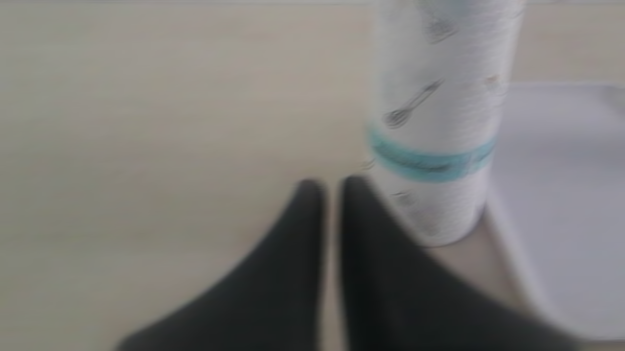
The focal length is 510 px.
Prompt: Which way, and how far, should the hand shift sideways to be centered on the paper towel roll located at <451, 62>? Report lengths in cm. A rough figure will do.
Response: right: 6

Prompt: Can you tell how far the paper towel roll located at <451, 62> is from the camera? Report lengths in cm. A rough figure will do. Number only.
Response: 26

